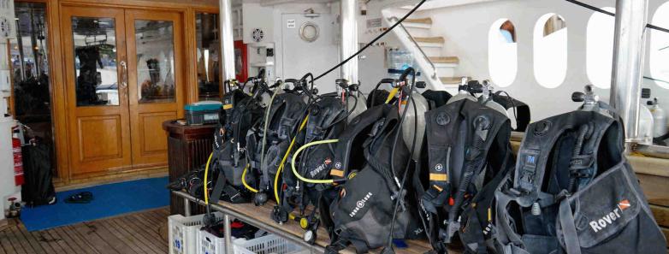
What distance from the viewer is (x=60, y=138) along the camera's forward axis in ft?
20.3

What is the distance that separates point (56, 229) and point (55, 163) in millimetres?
1855

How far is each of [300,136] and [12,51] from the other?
4.92 meters

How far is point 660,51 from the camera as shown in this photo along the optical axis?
533 cm

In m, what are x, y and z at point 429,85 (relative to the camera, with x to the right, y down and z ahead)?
(1.11, -0.48, 6.39)

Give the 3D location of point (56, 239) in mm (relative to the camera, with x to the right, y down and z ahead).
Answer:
(-2281, 925, 4504)

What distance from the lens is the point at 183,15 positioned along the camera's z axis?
693 cm

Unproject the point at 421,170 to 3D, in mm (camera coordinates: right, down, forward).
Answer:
(329, 166, 2086)

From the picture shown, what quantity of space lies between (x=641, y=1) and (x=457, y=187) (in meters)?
0.94

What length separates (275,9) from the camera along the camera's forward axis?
677 cm

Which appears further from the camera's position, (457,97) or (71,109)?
(71,109)

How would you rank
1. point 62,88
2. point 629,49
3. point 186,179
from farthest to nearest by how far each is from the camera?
point 62,88 > point 186,179 > point 629,49

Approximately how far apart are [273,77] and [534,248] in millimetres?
5513

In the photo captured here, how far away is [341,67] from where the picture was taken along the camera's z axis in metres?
3.06

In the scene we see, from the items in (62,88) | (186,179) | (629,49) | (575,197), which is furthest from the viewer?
(62,88)

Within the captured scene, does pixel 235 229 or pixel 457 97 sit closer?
pixel 457 97

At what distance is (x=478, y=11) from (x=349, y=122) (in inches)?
194

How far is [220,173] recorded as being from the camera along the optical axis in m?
2.99

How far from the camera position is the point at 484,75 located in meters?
6.96

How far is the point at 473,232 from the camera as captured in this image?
5.84ft

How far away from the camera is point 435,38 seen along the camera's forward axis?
7195 mm

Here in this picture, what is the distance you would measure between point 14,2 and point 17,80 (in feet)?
2.82

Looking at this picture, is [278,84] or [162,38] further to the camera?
[162,38]
